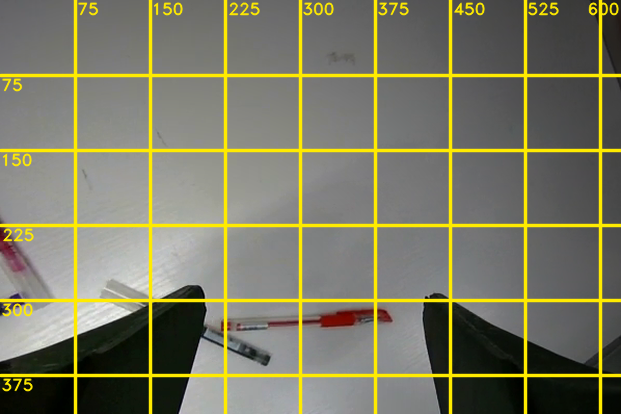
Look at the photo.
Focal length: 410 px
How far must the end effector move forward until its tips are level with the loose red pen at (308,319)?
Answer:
That'd be 9.8 cm.
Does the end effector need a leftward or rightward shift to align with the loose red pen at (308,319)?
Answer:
My answer: left.
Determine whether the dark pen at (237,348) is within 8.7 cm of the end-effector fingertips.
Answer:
no
